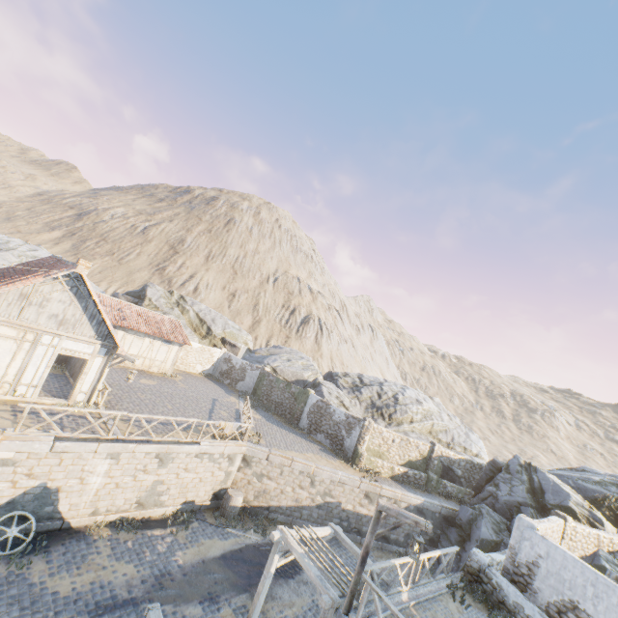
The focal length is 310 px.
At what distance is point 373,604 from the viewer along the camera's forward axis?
8.96m

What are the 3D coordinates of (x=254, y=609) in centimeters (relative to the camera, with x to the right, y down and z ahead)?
(-191, 1053, 1081)

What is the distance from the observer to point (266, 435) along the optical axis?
68.0 ft

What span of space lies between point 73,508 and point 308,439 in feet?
49.1

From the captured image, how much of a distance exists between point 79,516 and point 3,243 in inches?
1165

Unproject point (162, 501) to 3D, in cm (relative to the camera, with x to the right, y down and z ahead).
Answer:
(-680, 895, 1436)

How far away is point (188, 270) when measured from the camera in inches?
2424

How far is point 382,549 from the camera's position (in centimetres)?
1875

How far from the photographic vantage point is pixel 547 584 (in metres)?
10.7

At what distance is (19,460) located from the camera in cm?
1035

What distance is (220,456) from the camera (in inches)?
640

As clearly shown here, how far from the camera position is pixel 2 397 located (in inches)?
488

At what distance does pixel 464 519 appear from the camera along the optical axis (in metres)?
19.2

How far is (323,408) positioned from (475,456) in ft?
52.0

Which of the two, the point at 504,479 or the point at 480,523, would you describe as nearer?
the point at 480,523

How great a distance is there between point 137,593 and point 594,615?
47.8ft

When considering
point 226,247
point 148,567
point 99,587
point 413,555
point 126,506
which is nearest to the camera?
point 413,555

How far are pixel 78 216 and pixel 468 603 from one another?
276ft

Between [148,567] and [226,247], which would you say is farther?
[226,247]

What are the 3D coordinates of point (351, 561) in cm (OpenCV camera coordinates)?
(223, 1341, 1641)

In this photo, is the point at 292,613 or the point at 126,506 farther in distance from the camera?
the point at 126,506

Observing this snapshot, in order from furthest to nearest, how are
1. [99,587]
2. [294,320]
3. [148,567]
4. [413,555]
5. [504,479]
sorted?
[294,320] → [504,479] → [148,567] → [99,587] → [413,555]

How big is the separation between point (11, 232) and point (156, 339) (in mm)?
53620
